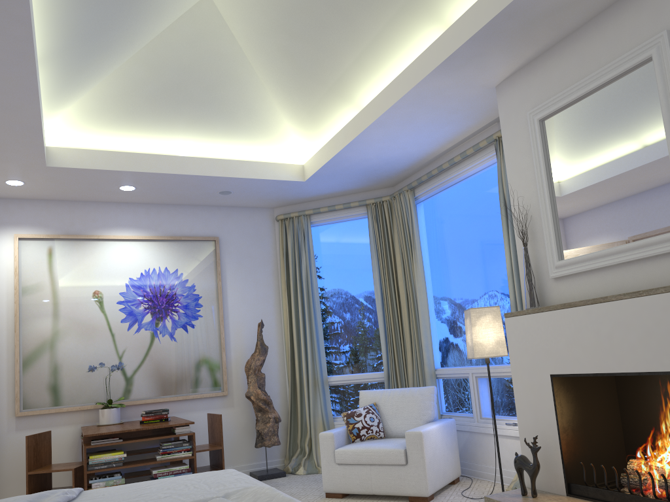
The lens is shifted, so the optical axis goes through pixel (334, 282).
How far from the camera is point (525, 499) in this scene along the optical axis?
9.59 ft

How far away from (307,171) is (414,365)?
1892 millimetres

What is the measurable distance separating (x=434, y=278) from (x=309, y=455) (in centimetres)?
194

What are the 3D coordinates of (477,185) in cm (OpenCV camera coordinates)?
(108, -73, 439)

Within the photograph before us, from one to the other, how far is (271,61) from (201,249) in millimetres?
1921

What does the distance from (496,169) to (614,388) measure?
1.77 m

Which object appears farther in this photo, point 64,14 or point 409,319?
point 409,319

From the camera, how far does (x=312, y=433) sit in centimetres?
524

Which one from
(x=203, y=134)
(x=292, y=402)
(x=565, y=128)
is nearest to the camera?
(x=565, y=128)

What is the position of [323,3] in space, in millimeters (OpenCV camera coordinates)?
(-69, -1669, 3469)

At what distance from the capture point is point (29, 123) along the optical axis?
3.45 metres

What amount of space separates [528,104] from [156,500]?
274 centimetres

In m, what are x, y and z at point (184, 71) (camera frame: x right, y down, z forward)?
(-1.08, -1.52, 4.17)

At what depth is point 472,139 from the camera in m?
4.31

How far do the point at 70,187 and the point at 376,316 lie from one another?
2813 millimetres

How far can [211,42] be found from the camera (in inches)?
160

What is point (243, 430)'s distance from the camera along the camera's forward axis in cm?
525

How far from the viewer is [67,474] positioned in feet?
15.1

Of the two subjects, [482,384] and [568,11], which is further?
[482,384]

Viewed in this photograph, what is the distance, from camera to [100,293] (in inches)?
194

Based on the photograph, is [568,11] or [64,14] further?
[64,14]

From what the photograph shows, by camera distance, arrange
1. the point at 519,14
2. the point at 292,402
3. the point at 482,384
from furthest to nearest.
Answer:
the point at 292,402, the point at 482,384, the point at 519,14

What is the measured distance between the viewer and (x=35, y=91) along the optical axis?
3.09m
